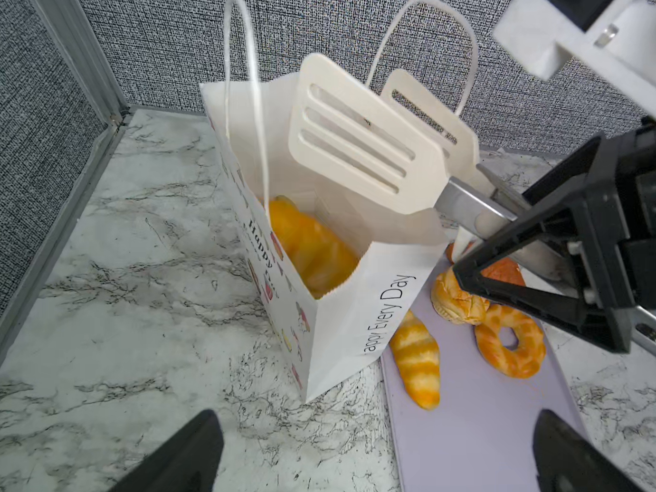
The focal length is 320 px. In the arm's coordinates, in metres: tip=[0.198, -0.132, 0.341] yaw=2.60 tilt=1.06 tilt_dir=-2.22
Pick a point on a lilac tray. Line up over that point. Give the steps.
Lilac tray: pixel (462, 445)
Going straight down, the gripper lands at: (314, 460)
Gap right in the picture: about 0.185 m
Gap up in the picture: about 0.015 m
Picture right, in the arm's axes = (cos(yaw), sin(yaw)) = (cos(2.60), sin(2.60)) = (-0.857, 0.516)
Picture up, in the arm's axes = (-sin(yaw), cos(yaw)) = (-0.516, -0.857)
Move = gap right * picture right + gap up * picture up = 0.185 * (-0.857, 0.516) + 0.015 * (-0.516, -0.857) = (-0.166, 0.083) m
New position = tip + move = (0.198, -0.132) + (-0.166, 0.083) = (0.032, -0.049) m
Distance to move = sqrt((-0.166)^2 + 0.083^2) = 0.186 m
Lined up to begin with (within 0.02 m)? 0.186 >= 0.02, so no
